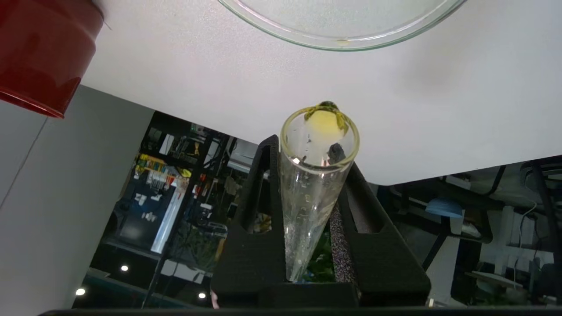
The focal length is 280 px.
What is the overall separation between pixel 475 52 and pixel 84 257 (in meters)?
0.96

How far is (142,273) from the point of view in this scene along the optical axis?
143.50 inches

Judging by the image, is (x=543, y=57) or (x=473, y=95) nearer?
(x=543, y=57)

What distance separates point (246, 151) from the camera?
2.80 metres

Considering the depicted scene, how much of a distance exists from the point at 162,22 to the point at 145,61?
9.9 cm

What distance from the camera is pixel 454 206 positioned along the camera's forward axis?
66.59 inches

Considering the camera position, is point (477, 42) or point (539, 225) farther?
point (539, 225)

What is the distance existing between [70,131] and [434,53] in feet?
2.12

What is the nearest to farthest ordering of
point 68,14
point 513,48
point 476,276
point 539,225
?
point 513,48, point 68,14, point 539,225, point 476,276

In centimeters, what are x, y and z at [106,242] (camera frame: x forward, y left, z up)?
(371.1, 227.0, -115.1)

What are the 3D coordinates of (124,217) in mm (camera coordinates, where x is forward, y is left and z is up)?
(3773, 2055, -820)

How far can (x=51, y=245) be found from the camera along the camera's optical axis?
2.039 ft

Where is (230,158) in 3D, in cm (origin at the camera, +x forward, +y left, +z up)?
(284.5, 47.6, -2.8)

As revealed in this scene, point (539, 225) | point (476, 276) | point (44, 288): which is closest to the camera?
point (44, 288)

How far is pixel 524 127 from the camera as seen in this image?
19.0 centimetres

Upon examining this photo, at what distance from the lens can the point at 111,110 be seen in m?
0.68

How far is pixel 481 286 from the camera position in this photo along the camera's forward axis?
106.10 inches

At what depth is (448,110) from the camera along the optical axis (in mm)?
200

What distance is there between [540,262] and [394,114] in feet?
10.65

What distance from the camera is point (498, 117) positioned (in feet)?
0.61

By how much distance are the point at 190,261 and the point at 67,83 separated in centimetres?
326.8
